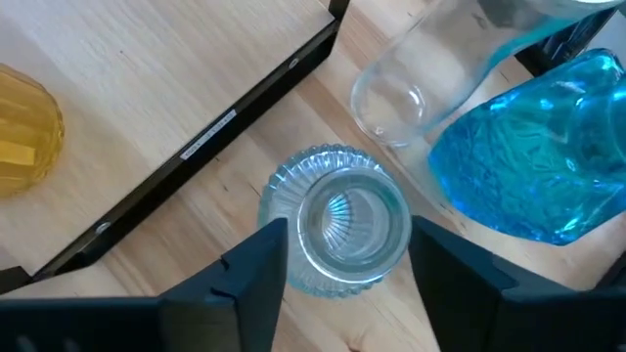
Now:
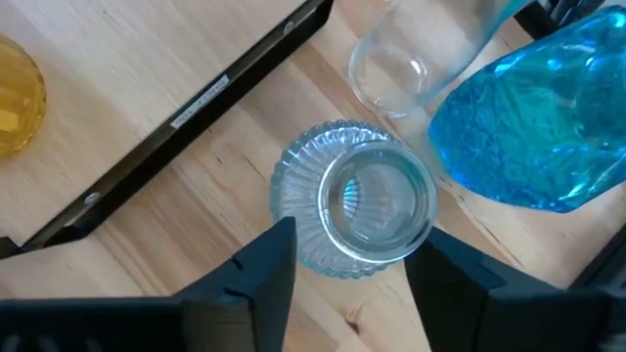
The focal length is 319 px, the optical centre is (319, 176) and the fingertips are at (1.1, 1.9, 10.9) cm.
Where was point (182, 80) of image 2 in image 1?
[192, 114]
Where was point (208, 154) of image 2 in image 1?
[215, 182]
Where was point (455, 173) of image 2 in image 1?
[455, 201]
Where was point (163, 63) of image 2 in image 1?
[175, 98]
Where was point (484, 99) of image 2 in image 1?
[481, 134]
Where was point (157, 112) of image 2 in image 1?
[168, 146]
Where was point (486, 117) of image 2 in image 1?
[483, 152]
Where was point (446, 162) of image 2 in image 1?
[446, 190]
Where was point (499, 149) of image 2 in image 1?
[497, 182]
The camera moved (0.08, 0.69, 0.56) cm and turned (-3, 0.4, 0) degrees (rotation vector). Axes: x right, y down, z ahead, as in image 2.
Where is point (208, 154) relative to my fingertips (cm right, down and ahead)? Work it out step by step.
In image 1: (215, 182)
Lens distortion: small
Without the rotation = (215, 182) rotated by (3, -0.4, 0) degrees = (212, 165)
Disparity in y = 165 - 154 = 11 px
Pixels from centre = 165 - 176 = -11 px
Depth = (focal length * move down - pixels from centre * move ahead) / disparity = (319 * 0.69 - (-11) * 0.56) / 11 = (220.11 - (-6.16)) / 11 = 226.27 / 11 = 20.6 cm
Right of the camera = (x - centre x) * depth / focal length = (208 - 319) * 20.6 / 319 = -7.2 cm
Down from the camera = (y - centre y) * depth / focal length = (154 - 176) * 20.6 / 319 = -1.4 cm
From the fingertips = (right, down, depth) - fingertips = (-7.2, -1.4, 20.6) - (1.1, 1.9, 10.9) = (-8.3, -3.3, 9.7) cm
Is that point where the fingertips would close? no
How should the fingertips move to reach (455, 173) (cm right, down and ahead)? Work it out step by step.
In image 1: (455, 201)
Lens distortion: small
Without the rotation = (455, 201) rotated by (3, -0.4, 0) degrees = (452, 184)
Disparity in y = 184 - 173 = 11 px
Pixels from centre = 184 - 176 = 8 px
Depth = (focal length * move down - pixels from centre * move ahead) / disparity = (319 * 0.69 - 8 * 0.56) / 11 = (220.11 - 4.48) / 11 = 215.63 / 11 = 19.6 cm
Right of the camera = (x - centre x) * depth / focal length = (455 - 319) * 19.6 / 319 = 8.4 cm
Down from the camera = (y - centre y) * depth / focal length = (173 - 176) * 19.6 / 319 = -0.2 cm
From the fingertips = (right, down, depth) - fingertips = (8.4, -0.2, 19.6) - (1.1, 1.9, 10.9) = (7.3, -2.1, 8.7) cm
Is that point where the fingertips would close? no
